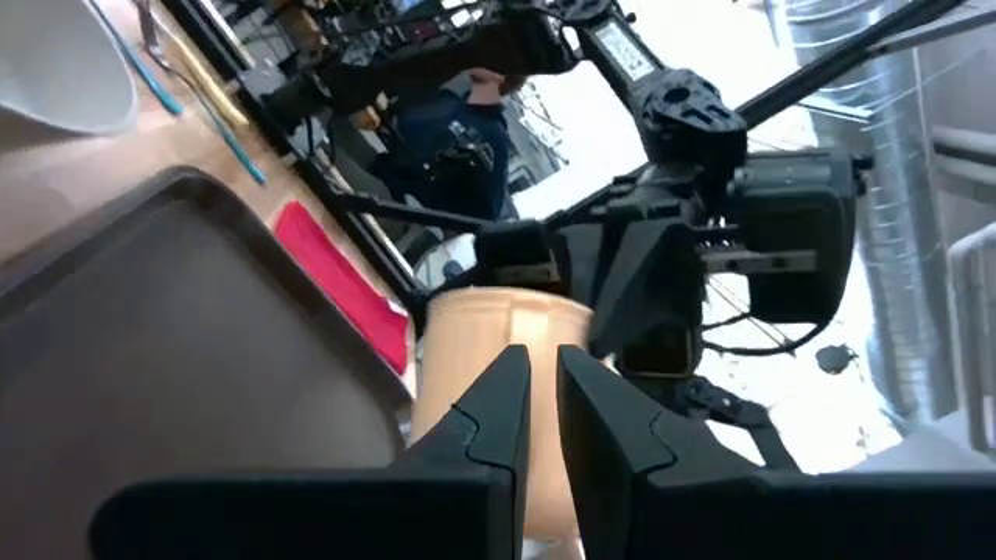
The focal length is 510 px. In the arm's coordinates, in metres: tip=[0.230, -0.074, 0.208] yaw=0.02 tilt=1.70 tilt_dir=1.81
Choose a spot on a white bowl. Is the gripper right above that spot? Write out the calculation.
White bowl: at (67, 86)
Going straight down, the gripper lands: below the picture
Error right in the picture ≈ -0.250 m
Error up in the picture ≈ 0.212 m
Picture right, in the arm's axes = (cos(yaw), sin(yaw)) = (cos(0.02), sin(0.02)) = (1.000, 0.020)
Picture up, in the arm's axes = (-sin(yaw), cos(yaw)) = (-0.020, 1.000)
Move = error right · picture right + error up · picture up = -0.250 · (1.000, 0.020) + 0.212 · (-0.020, 1.000) = (-0.254, 0.207) m
Target = tip + move = (0.230, -0.074) + (-0.254, 0.207) = (-0.024, 0.133) m
Length of the move = √((-0.254)² + 0.207²) = 0.328 m
Lined up (within 0.02 m)? 0.328 ≥ 0.02, so no
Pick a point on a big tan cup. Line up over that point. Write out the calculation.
Big tan cup: at (486, 319)
Going straight down, the gripper lands: below the picture
Error right in the picture ≈ -0.006 m
Error up in the picture ≈ 0.077 m
Picture right, in the arm's axes = (cos(yaw), sin(yaw)) = (cos(0.02), sin(0.02)) = (1.000, 0.020)
Picture up, in the arm's axes = (-sin(yaw), cos(yaw)) = (-0.020, 1.000)
Move = error right · picture right + error up · picture up = -0.006 · (1.000, 0.020) + 0.077 · (-0.020, 1.000) = (-0.008, 0.077) m
Target = tip + move = (0.230, -0.074) + (-0.008, 0.077) = (0.222, 0.003) m
Length of the move = √((-0.008)² + 0.077²) = 0.077 m
Lined up before the move (within 0.02 m)? 0.077 ≥ 0.02, so no
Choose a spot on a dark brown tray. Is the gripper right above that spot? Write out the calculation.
Dark brown tray: at (189, 366)
Going straight down, the gripper lands: below the picture
Error right in the picture ≈ -0.063 m
Error up in the picture ≈ 0.207 m
Picture right, in the arm's axes = (cos(yaw), sin(yaw)) = (cos(0.02), sin(0.02)) = (1.000, 0.020)
Picture up, in the arm's axes = (-sin(yaw), cos(yaw)) = (-0.020, 1.000)
Move = error right · picture right + error up · picture up = -0.063 · (1.000, 0.020) + 0.207 · (-0.020, 1.000) = (-0.067, 0.206) m
Target = tip + move = (0.230, -0.074) + (-0.067, 0.206) = (0.163, 0.132) m
Length of the move = √((-0.067)² + 0.206²) = 0.217 m
Lined up (within 0.02 m)? 0.217 ≥ 0.02, so no
